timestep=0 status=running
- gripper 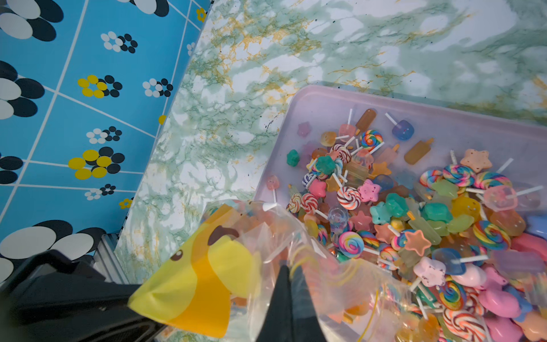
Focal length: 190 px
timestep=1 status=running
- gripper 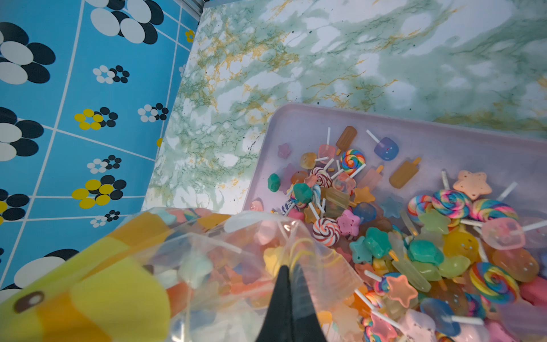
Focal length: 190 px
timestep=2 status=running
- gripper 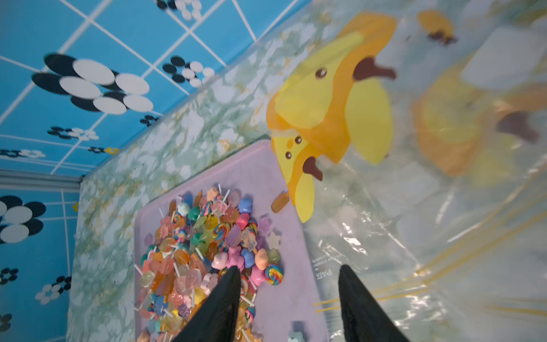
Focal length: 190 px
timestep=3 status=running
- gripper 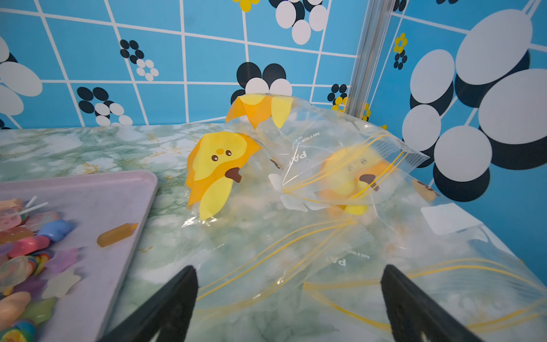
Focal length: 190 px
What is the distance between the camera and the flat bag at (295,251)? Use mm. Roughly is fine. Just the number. 205
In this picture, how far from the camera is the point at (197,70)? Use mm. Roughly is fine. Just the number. 389
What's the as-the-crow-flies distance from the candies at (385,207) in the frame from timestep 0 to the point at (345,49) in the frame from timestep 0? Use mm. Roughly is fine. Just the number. 229
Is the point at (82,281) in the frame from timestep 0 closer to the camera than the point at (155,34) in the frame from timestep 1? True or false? true
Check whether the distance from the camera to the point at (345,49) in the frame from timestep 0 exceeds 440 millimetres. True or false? false
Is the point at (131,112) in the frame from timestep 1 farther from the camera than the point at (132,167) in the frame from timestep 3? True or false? true
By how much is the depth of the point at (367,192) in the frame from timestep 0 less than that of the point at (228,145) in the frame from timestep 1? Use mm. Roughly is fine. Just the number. 133
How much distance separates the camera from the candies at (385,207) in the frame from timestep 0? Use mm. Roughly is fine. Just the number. 197
